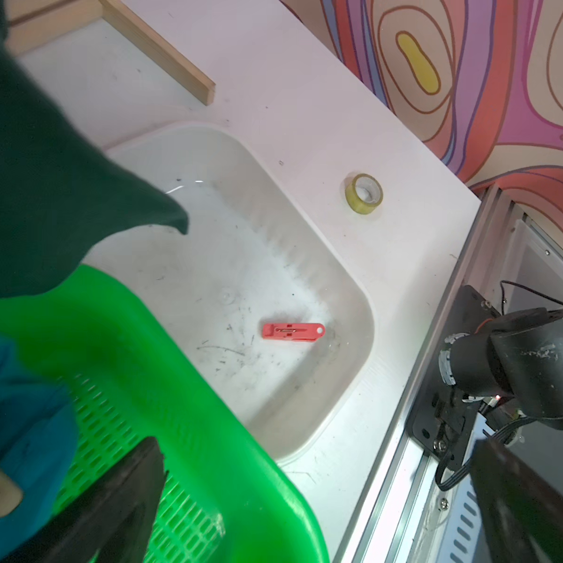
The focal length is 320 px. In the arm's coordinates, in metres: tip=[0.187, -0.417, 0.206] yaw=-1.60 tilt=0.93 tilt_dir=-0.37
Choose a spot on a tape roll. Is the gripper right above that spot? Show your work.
Tape roll: pixel (364, 192)
Where the gripper would land: (245, 437)
Error right in the picture ≈ 0.148 m
Error up in the picture ≈ 0.252 m
Picture right, in the arm's axes = (cos(yaw), sin(yaw)) = (cos(-1.60), sin(-1.60)) = (-0.029, -1.000)
Picture up, in the arm's axes = (-sin(yaw), cos(yaw)) = (1.000, -0.029)
Move = error right × picture right + error up × picture up = 0.148 × (-0.029, -1.000) + 0.252 × (1.000, -0.029) = (0.248, -0.155) m
New position = tip + move = (0.187, -0.417) + (0.248, -0.155) = (0.435, -0.572) m
Distance to move = √(0.248² + (-0.155)²) = 0.292 m
Lined up (within 0.02 m)? 0.292 ≥ 0.02, so no
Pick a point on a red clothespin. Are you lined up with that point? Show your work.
Red clothespin: pixel (294, 330)
Where the gripper would land: (245, 437)
Error right in the picture ≈ 0.055 m
Error up in the picture ≈ 0.079 m
Picture right, in the arm's axes = (cos(yaw), sin(yaw)) = (cos(-1.60), sin(-1.60)) = (-0.029, -1.000)
Picture up, in the arm's axes = (-sin(yaw), cos(yaw)) = (1.000, -0.029)
Move = error right × picture right + error up × picture up = 0.055 × (-0.029, -1.000) + 0.079 × (1.000, -0.029) = (0.077, -0.057) m
New position = tip + move = (0.187, -0.417) + (0.077, -0.057) = (0.264, -0.474) m
Distance to move = √(0.077² + (-0.057)²) = 0.096 m
Lined up (within 0.02 m)? 0.096 ≥ 0.02, so no
